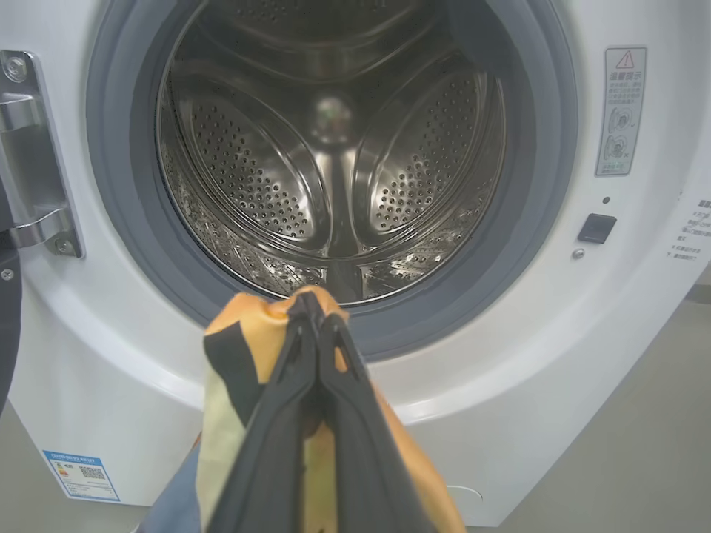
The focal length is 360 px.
how far is the spot at pixel (132, 309) from the spot at pixel (671, 106) in real life -> 41.0 cm
which one closer to camera, the spot at pixel (132, 309) or the spot at pixel (538, 349)? -> the spot at pixel (132, 309)
Out of the spot at pixel (349, 203) and the spot at pixel (1, 206), which one is the farther away? -> the spot at pixel (349, 203)
Q: distance between the spot at pixel (349, 203) and the spot at pixel (617, 161)? -> 36.3 cm
Which of the spot at pixel (37, 440) or the spot at pixel (671, 106) is the shorter distance from the camera? -> the spot at pixel (671, 106)
So how far away from us is the spot at pixel (617, 161) in this picture? -> 26.0 cm
Straight-line distance, the spot at pixel (37, 440) to the spot at pixel (538, 349)? -> 49.6 cm
